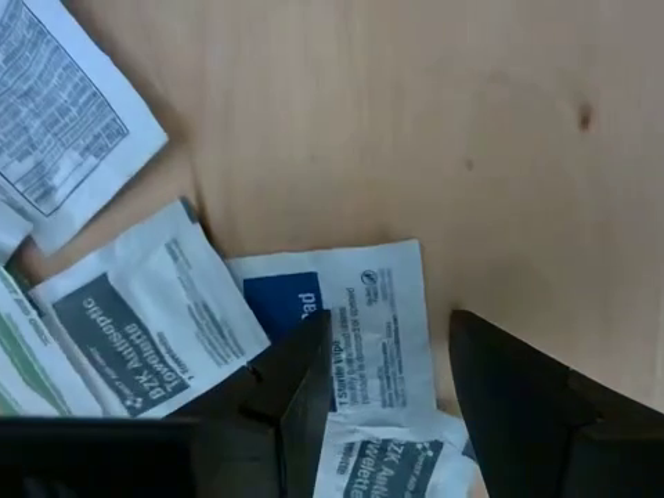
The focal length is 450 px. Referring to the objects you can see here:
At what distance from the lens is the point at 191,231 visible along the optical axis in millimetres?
107

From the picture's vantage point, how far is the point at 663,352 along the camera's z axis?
4.26 inches

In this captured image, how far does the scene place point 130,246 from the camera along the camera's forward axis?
0.351 feet

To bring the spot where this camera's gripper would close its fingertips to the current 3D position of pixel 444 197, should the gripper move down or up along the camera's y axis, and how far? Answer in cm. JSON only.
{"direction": "up", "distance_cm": 3.2}

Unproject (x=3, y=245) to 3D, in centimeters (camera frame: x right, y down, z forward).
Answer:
(-8.1, -0.1, 11.0)

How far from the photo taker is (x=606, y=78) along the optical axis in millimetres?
93

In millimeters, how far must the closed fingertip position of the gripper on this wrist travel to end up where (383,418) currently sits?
23

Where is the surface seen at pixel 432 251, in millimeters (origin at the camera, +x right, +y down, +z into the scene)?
(24, 1, 106)

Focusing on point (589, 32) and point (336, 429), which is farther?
point (336, 429)

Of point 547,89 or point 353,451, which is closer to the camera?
point 547,89

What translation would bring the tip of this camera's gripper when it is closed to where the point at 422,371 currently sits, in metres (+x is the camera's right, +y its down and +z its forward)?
(0.012, 0.010, 0.002)

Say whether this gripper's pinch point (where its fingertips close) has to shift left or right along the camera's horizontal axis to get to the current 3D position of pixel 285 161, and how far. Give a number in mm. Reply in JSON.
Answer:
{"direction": "left", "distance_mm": 22}

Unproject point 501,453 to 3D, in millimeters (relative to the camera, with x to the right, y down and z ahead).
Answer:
(30, 36, 77)

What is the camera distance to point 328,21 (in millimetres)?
94

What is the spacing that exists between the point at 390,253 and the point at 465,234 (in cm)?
1.8

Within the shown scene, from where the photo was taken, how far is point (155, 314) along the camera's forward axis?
113mm

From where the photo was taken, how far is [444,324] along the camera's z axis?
0.109m

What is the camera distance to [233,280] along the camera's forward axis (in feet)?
0.359

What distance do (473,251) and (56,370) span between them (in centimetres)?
11.3

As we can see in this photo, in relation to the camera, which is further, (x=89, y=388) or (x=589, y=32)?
(x=89, y=388)

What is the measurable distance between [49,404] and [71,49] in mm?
93

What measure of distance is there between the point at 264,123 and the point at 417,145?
0.113 feet

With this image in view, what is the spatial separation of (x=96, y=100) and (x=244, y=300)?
0.055 m

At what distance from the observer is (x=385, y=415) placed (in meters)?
0.113

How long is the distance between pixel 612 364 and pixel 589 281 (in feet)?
0.077
